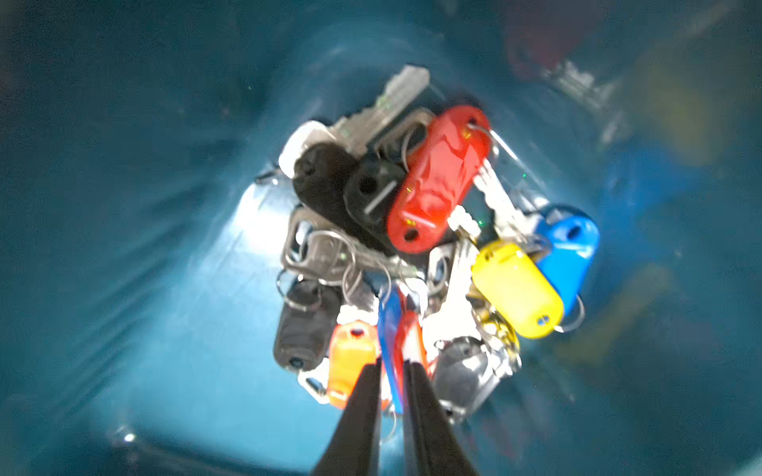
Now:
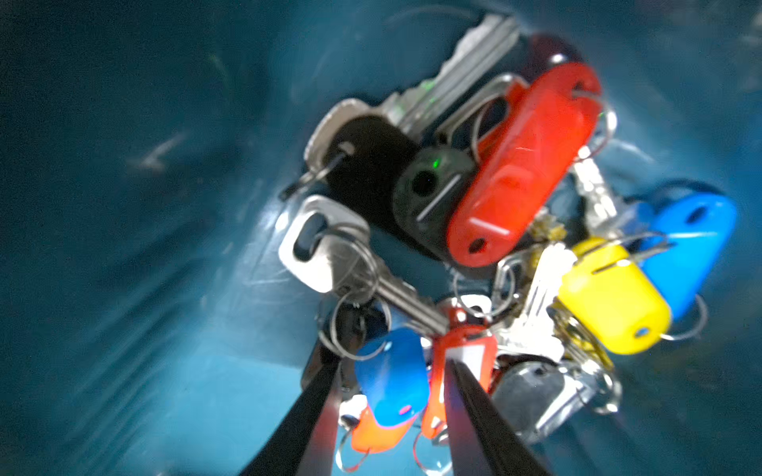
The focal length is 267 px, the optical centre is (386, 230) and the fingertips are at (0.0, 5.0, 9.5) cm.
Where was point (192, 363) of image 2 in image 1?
[171, 316]
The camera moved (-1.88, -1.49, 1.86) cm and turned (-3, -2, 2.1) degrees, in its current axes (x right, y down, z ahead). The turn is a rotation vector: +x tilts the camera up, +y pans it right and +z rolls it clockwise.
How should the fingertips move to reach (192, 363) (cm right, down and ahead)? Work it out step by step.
Same point in image 1: (171, 316)
Lens distortion: small
Without the rotation = (171, 316) rotated by (3, 2, -2.1) degrees = (192, 306)
Parallax in y = 306 − 363 = -57 px
Pixels from centre = 306 − 230 = 76 px
Depth = (focal length × move down − pixels from centre × move ahead) ÷ parallax = (267 × (-1.49) − 76 × 1.86) ÷ (-57) = (-397.83 − 141.36) ÷ (-57) = -539.19 ÷ (-57) = 9.5 cm
Right of the camera ≈ -6.9 cm
Down from the camera ≈ 4.5 cm
From the fingertips = (right, down, depth) − fingertips = (-6.9, 4.5, 9.5) − (0.0, 5.0, 9.5) = (-6.9, -0.5, 0.0) cm
Would the fingertips close on that exact spot? no
